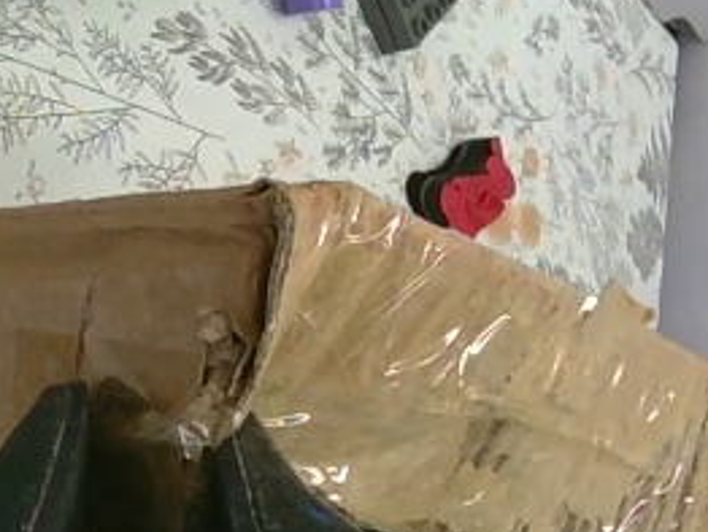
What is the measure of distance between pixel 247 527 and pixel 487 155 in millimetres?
516

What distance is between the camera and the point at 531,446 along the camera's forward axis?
7.69 inches

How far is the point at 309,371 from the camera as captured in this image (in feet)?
0.475

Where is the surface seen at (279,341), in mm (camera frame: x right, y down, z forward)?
(-9, 9, 132)

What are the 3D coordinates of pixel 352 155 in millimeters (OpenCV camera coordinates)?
(-2, -54, 531)

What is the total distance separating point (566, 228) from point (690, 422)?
0.483 metres

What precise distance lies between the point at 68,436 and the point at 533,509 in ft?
0.350

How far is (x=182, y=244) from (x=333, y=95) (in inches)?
15.52

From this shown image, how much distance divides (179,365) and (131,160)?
29.5cm

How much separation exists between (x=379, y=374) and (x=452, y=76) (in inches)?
18.62

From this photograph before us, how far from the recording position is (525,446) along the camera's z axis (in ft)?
0.636

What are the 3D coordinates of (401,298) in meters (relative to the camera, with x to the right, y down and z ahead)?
(0.006, 0.005, 0.155)

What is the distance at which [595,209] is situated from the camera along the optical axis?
754mm

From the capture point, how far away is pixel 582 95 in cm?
74.9

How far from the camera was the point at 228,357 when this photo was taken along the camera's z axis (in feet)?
0.410

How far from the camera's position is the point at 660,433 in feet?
0.758

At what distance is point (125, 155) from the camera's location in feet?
1.336

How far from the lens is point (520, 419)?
19.0 centimetres
